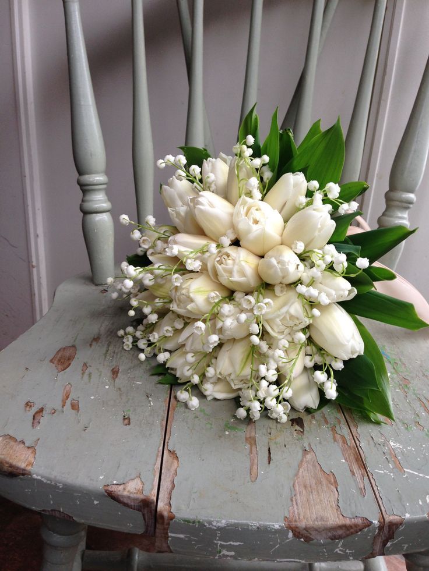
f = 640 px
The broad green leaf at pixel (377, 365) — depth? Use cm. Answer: 52.5 cm
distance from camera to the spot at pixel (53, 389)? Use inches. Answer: 21.5 in
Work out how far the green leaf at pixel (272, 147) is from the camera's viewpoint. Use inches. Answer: 22.4 in
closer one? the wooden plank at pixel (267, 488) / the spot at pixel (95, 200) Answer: the wooden plank at pixel (267, 488)
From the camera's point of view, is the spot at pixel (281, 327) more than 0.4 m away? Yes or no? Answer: yes
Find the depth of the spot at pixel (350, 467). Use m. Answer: 0.475 m
